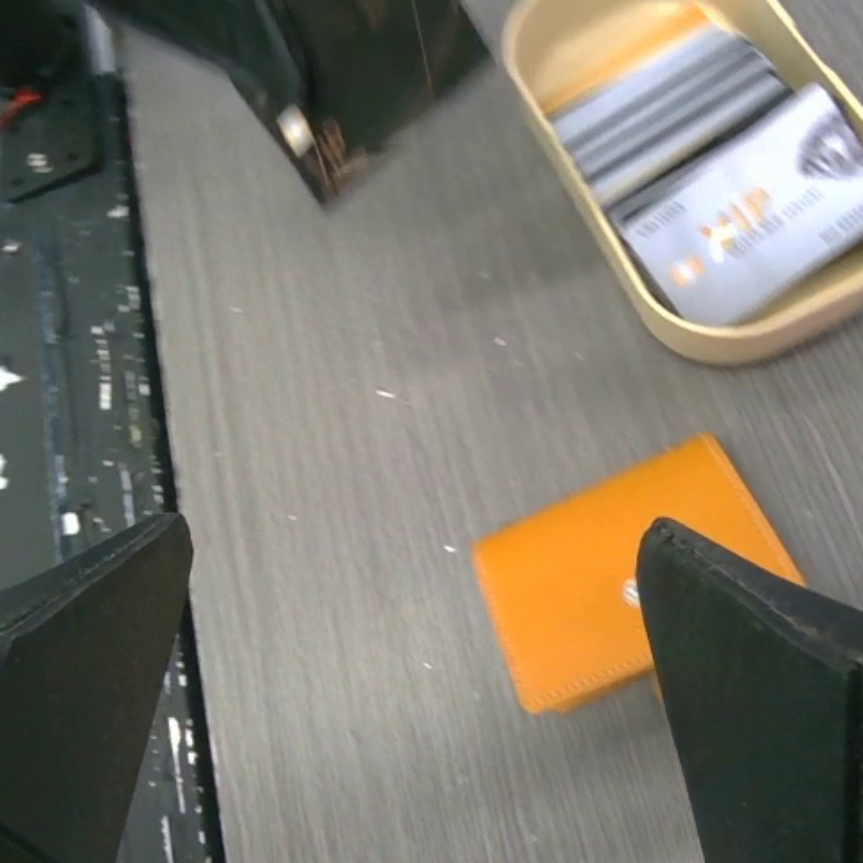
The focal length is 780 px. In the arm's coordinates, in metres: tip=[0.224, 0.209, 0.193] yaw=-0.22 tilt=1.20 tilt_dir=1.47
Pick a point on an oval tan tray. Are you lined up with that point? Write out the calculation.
Oval tan tray: pixel (561, 36)
Where the gripper would land, going straight down: (525, 607)
Error right in the picture ≈ 0.028 m
Error up in the picture ≈ 0.261 m
Picture right, in the arm's axes = (cos(yaw), sin(yaw)) = (cos(-0.22), sin(-0.22)) = (0.976, -0.218)
Picture up, in the arm's axes = (-sin(yaw), cos(yaw)) = (0.218, 0.976)
Move = error right × picture right + error up × picture up = 0.028 × (0.976, -0.218) + 0.261 × (0.218, 0.976) = (0.084, 0.249) m
Target = tip + move = (0.224, 0.209) + (0.084, 0.249) = (0.308, 0.458) m
Distance to move = √(0.084² + 0.249²) = 0.263 m
Lined up (within 0.02 m)? 0.263 ≥ 0.02, so no
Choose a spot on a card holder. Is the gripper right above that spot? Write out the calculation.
Card holder: pixel (556, 561)
Where the gripper would land, going straight down: (525, 607)
Error right in the picture ≈ 0.012 m
Error up in the picture ≈ 0.017 m
Picture right, in the arm's axes = (cos(yaw), sin(yaw)) = (cos(-0.22), sin(-0.22)) = (0.976, -0.218)
Picture up, in the arm's axes = (-sin(yaw), cos(yaw)) = (0.218, 0.976)
Move = error right × picture right + error up × picture up = 0.012 × (0.976, -0.218) + 0.017 × (0.218, 0.976) = (0.015, 0.014) m
Target = tip + move = (0.224, 0.209) + (0.015, 0.014) = (0.239, 0.223) m
Distance to move = √(0.015² + 0.014²) = 0.021 m
Lined up (within 0.02 m)? 0.021 ≥ 0.02, so no
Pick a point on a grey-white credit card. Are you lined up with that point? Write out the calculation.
Grey-white credit card: pixel (782, 198)
Where the gripper would land, going straight down: (525, 607)
Error right in the picture ≈ 0.104 m
Error up in the picture ≈ 0.143 m
Picture right, in the arm's axes = (cos(yaw), sin(yaw)) = (cos(-0.22), sin(-0.22)) = (0.976, -0.218)
Picture up, in the arm's axes = (-sin(yaw), cos(yaw)) = (0.218, 0.976)
Move = error right × picture right + error up × picture up = 0.104 × (0.976, -0.218) + 0.143 × (0.218, 0.976) = (0.133, 0.117) m
Target = tip + move = (0.224, 0.209) + (0.133, 0.117) = (0.357, 0.326) m
Distance to move = √(0.133² + 0.117²) = 0.177 m
Lined up (within 0.02 m)? 0.177 ≥ 0.02, so no
